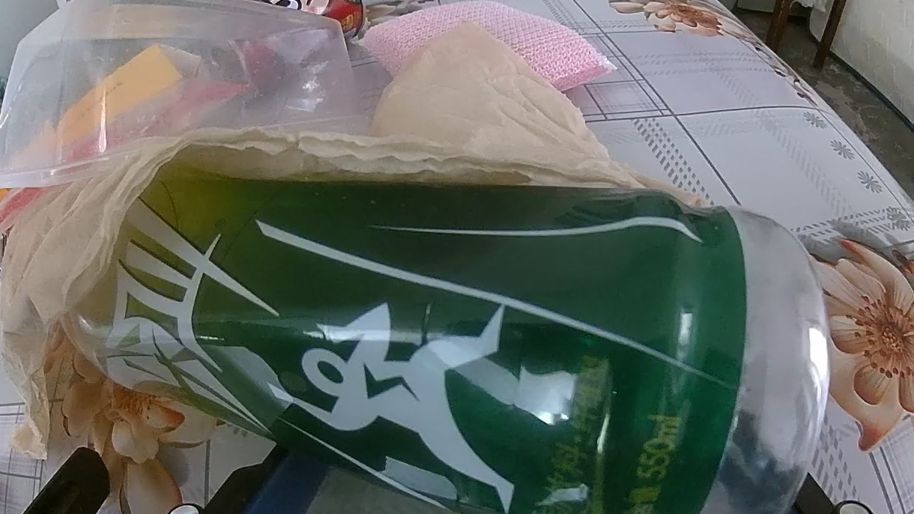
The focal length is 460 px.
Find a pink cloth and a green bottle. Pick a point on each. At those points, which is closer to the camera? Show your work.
Pink cloth: at (551, 49), depth ~ 20.0 cm
Green bottle: at (601, 374), depth ~ 5.7 cm
Depths: 5.7 < 20.0
Closer to the camera: green bottle
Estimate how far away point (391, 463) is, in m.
0.07
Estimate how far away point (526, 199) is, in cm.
7.3
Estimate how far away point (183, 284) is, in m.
0.07
